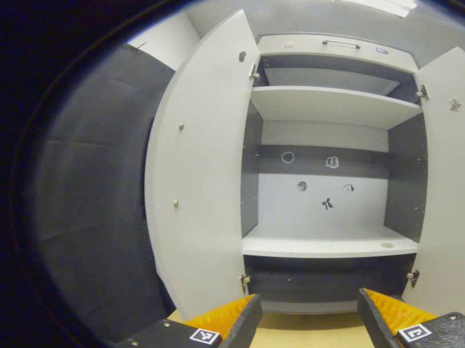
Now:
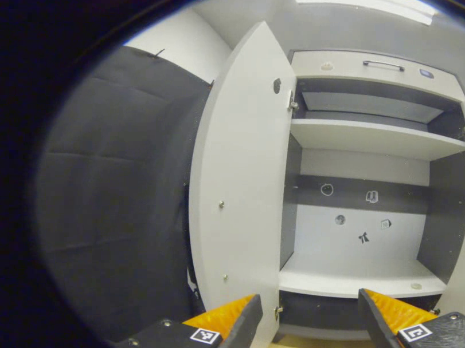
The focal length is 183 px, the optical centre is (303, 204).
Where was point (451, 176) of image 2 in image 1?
[408, 139]
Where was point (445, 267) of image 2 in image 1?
[413, 226]
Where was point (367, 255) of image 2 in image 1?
[332, 220]
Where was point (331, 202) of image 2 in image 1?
[292, 169]
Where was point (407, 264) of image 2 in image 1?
[375, 226]
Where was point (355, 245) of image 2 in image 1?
[319, 211]
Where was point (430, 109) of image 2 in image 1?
[386, 81]
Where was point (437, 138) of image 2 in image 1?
[391, 100]
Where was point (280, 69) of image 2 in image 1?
[247, 46]
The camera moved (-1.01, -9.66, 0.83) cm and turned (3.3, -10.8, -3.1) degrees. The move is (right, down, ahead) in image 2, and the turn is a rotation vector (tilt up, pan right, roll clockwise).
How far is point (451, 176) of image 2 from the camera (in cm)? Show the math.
Match in image 1: (408, 139)
Lens distortion: too large to triangulate
Depth: about 43.1 cm
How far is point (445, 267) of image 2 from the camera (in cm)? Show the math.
Match in image 1: (413, 226)
Lens distortion: too large to triangulate
Depth: about 39.7 cm
